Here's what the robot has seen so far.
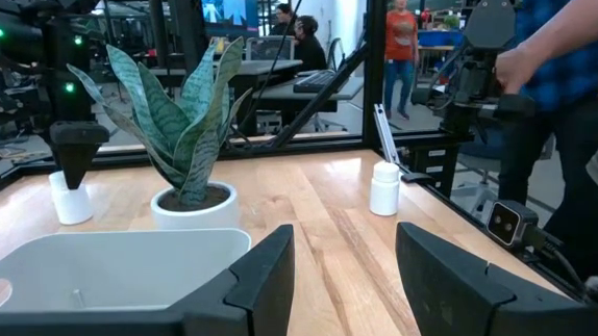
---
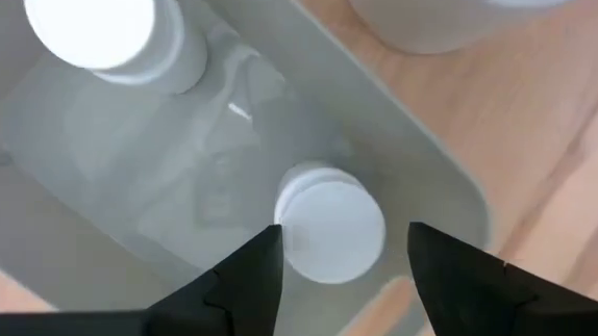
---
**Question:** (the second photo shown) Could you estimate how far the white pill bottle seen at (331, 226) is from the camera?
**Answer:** It's about 11.1 centimeters away.

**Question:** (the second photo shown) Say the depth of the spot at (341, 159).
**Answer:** That's 18.2 centimeters.

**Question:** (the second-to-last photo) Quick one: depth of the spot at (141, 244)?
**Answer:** Roughly 30.5 centimeters from the viewpoint.

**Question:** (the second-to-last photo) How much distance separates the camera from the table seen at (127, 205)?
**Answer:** Its depth is about 53.6 centimeters.

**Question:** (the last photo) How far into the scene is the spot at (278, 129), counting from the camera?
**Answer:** Its depth is about 17.8 centimeters.

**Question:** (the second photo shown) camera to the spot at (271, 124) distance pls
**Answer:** 17.8 centimeters, roughly.

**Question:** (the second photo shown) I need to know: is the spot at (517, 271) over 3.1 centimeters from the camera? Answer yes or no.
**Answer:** yes

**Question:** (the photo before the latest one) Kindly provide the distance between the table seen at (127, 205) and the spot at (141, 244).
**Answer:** Roughly 26.4 centimeters.

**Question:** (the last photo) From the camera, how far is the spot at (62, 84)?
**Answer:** About 16.8 centimeters from the camera.

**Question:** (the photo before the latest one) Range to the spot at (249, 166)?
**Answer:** Depth: 68.8 centimeters.

